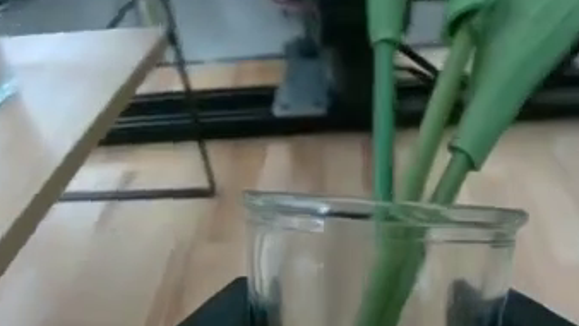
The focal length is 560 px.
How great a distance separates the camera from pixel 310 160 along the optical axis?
54.5 centimetres

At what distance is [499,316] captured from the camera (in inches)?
3.31

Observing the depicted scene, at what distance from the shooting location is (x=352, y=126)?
1.816 ft

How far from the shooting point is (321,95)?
532mm

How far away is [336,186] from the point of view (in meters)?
0.495

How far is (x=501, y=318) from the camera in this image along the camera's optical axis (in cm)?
8.4

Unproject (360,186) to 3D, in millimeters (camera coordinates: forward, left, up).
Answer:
(487, -63, -21)

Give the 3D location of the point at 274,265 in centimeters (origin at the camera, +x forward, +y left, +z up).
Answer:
(8.6, 0.2, -1.6)

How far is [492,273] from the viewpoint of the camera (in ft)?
0.268

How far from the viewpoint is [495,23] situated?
0.095 meters

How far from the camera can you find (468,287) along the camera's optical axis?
3.16 inches

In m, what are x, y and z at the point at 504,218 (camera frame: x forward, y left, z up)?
(0.080, -0.032, -0.008)
